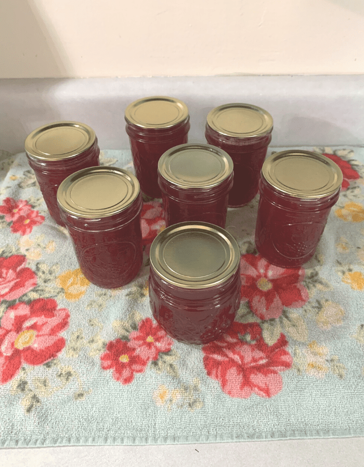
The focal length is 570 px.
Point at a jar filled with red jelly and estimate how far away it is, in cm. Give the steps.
Location: (104, 223)
Opposite edges: (92, 167), (116, 287)
Size in the image = √((116 − 92)² + (287 − 167)²) = 122 px
Physical size ≈ 10.8 cm
Depth = focal length × physical size ÷ size in the image = 570 × 10.8 ÷ 122 = 50.5 cm
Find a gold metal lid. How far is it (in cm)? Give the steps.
Location: (194, 255)
Opposite edges: (150, 253), (239, 256)
Size in the image = √((239 − 150)² + (256 − 253)²) = 89 px
Physical size ≈ 7.3 cm
Depth = focal length × physical size ÷ size in the image = 570 × 7.3 ÷ 89 = 46.8 cm
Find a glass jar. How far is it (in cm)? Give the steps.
Location: (195, 281)
Opposite edges: (193, 223), (196, 343)
Size in the image = √((196 − 193)² + (343 − 223)²) = 120 px
Physical size ≈ 9.8 cm
Depth = focal length × physical size ÷ size in the image = 570 × 9.8 ÷ 120 = 46.5 cm
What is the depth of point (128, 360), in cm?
48.1
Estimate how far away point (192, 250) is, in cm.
46.4
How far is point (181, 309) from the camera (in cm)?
45.0
